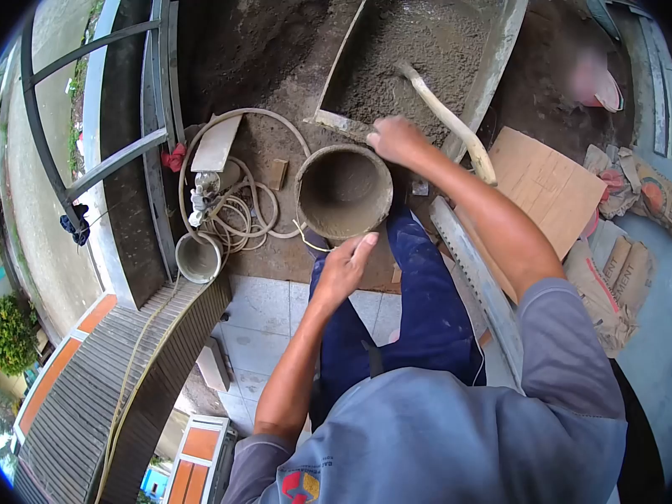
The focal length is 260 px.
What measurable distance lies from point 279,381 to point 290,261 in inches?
36.93

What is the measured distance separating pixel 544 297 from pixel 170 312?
48.68 inches

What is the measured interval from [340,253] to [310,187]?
1.751 feet

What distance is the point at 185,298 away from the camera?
102.8cm

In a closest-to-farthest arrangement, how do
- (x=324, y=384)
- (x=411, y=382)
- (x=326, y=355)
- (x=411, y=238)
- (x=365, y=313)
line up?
1. (x=411, y=382)
2. (x=324, y=384)
3. (x=326, y=355)
4. (x=411, y=238)
5. (x=365, y=313)

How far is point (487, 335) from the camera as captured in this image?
2.618 feet

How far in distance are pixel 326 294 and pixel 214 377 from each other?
71.88 inches

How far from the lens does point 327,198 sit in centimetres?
108.7

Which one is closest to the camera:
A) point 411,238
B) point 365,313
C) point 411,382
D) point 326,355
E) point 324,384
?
point 411,382

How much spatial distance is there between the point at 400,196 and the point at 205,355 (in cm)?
165.3

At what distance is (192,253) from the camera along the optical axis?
120.6 centimetres

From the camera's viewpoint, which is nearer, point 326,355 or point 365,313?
point 326,355

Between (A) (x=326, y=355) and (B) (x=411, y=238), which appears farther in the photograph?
(B) (x=411, y=238)

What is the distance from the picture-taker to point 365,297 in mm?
1376

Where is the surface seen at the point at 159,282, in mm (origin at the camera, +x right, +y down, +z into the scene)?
(-881, 141, 1065)

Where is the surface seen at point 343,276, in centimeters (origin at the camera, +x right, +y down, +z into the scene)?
(1.1, 3.9, 40.2)

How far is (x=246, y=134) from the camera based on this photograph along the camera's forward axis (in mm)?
993

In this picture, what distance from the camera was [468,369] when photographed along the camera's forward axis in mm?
415

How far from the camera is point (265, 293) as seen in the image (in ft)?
4.628

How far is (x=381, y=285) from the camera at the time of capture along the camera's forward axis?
131.7 centimetres

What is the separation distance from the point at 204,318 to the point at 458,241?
1.199 metres

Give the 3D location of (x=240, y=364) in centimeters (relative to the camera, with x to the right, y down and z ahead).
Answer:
(-76.4, 88.3, 180.2)

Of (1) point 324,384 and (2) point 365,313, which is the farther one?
(2) point 365,313
